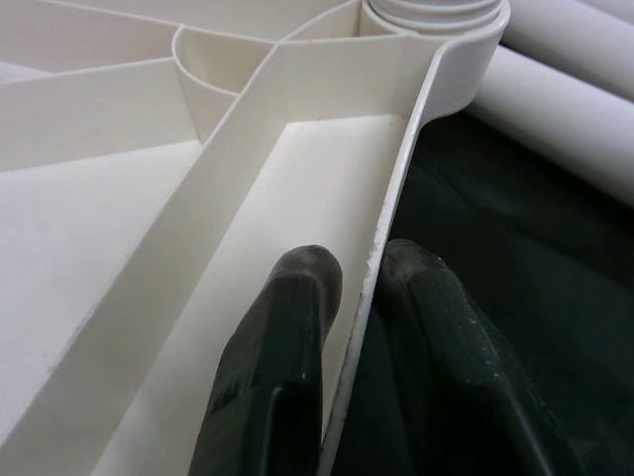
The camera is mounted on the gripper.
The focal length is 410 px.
Q: closest to cam between the spot at pixel x=298, y=194 and the spot at pixel x=279, y=296? Answer in a sentence.
A: Out of the spot at pixel x=298, y=194 and the spot at pixel x=279, y=296, closest to the camera is the spot at pixel x=279, y=296.
Q: What's the z-distance of the spot at pixel x=356, y=186 from the camera? Answer in a sentence.
A: The depth of the spot at pixel x=356, y=186 is 16.0 centimeters.
Q: In this photo, does the spot at pixel x=139, y=453 lie less than 20 centimeters from the point the shot was taken from?
A: yes
Q: What's the spatial distance between the spot at pixel x=159, y=26 and the spot at pixel x=139, y=453? Answer in a sentence.
A: The 3D distance between the spot at pixel x=159, y=26 and the spot at pixel x=139, y=453 comes to 15.6 centimeters.
Q: Can you tell how far the spot at pixel x=121, y=444 is from the camera? Answer in a sentence.
A: The depth of the spot at pixel x=121, y=444 is 10.7 centimeters.
Q: What's the length of the vector from the spot at pixel x=489, y=220 to the spot at pixel x=279, y=296? Answer in a sentence.
A: The segment joining the spot at pixel x=489, y=220 and the spot at pixel x=279, y=296 has a length of 11.8 centimeters.
Q: Find the distance between the spot at pixel x=121, y=444 and the spot at pixel x=356, y=186. Answer in a sentence.
A: A straight line from the spot at pixel x=121, y=444 to the spot at pixel x=356, y=186 would be 11.4 centimeters long.
Q: Please verify whether the lens is less than 10 centimeters from the spot at pixel x=159, y=26.
A: no
